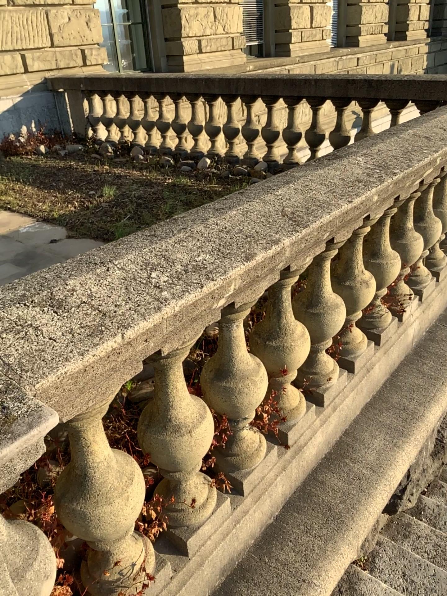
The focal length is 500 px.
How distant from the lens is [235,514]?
59.6 inches

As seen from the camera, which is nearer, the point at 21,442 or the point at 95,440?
the point at 21,442

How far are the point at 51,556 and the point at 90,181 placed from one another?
3921 millimetres

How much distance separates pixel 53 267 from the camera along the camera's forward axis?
1.01m

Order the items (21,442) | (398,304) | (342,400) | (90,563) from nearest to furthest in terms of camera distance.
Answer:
(21,442)
(90,563)
(342,400)
(398,304)

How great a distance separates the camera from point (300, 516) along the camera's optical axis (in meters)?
1.68

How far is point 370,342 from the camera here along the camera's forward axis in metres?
2.19

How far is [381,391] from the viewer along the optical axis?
7.43ft

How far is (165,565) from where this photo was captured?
132 centimetres

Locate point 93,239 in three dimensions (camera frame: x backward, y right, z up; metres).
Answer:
(-3.31, -0.86, 0.35)

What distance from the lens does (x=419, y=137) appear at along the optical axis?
1.89 metres

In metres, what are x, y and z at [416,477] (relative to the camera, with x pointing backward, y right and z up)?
(-2.94, 1.15, -1.10)

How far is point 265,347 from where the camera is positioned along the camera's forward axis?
160 centimetres

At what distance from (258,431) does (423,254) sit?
130 centimetres

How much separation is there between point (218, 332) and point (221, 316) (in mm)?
76

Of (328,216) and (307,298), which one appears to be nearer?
(328,216)

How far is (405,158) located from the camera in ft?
5.63

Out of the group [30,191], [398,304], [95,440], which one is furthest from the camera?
[30,191]

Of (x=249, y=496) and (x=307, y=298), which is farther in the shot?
(x=307, y=298)

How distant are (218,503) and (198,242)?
2.69ft

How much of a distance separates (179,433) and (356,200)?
0.81 meters

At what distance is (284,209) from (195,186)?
3.01 metres

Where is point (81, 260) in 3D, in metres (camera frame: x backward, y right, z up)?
(-1.00, -0.29, 0.06)
